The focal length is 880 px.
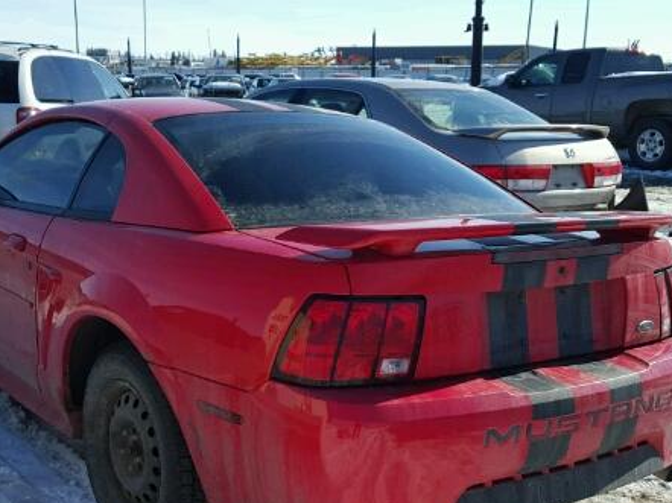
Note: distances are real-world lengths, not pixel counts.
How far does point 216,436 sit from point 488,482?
772mm

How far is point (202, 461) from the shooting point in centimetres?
258

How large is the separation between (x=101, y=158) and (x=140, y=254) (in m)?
0.69

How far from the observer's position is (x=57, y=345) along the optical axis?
321 centimetres

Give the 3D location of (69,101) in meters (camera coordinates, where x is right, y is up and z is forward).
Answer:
(-2.79, 1.58, 9.15)

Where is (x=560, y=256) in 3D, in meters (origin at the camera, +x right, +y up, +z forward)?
(0.65, -0.01, 2.61)

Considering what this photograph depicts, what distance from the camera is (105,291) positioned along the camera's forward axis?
2.91 m

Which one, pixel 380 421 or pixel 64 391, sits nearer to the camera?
pixel 380 421

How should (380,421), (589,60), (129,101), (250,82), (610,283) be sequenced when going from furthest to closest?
(250,82) → (589,60) → (129,101) → (610,283) → (380,421)

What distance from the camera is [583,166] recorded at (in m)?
6.88

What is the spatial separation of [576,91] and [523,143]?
322 inches

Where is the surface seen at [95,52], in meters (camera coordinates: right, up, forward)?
(-21.38, 17.66, 77.82)

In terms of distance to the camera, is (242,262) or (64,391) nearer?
(242,262)

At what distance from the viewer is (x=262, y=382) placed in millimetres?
2367

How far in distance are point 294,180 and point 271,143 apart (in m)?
0.26

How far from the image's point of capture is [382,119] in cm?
726

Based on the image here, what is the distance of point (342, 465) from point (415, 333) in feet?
1.32

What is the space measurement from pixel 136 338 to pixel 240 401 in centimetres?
52

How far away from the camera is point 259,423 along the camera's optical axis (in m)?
2.38

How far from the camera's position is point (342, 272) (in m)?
2.35

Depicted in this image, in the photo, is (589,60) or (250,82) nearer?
(589,60)

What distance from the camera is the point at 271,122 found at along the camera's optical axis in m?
3.54

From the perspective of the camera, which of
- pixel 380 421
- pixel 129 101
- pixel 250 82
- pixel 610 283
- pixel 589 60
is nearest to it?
pixel 380 421
